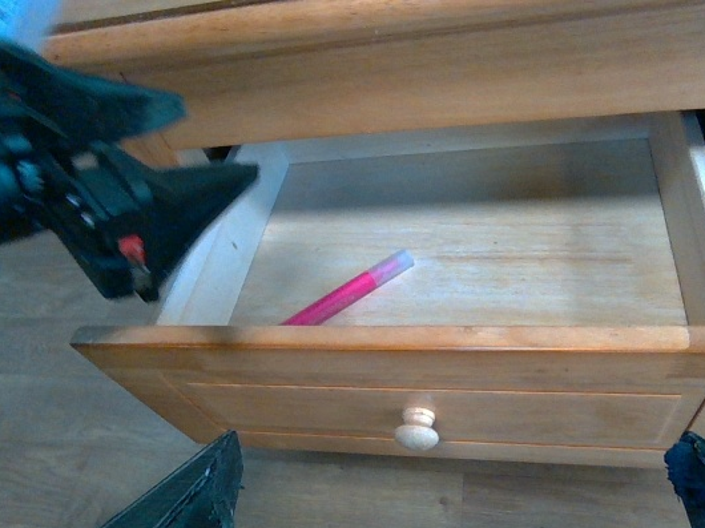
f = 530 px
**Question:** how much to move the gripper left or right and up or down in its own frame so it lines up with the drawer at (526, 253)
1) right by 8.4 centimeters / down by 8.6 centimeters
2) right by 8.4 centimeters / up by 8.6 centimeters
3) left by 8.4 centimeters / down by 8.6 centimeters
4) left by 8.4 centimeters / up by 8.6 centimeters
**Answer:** 1

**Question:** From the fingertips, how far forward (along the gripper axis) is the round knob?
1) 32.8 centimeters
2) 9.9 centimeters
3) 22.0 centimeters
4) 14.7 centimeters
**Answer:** 4

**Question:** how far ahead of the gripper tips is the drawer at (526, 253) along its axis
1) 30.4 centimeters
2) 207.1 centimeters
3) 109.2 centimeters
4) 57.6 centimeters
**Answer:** 1

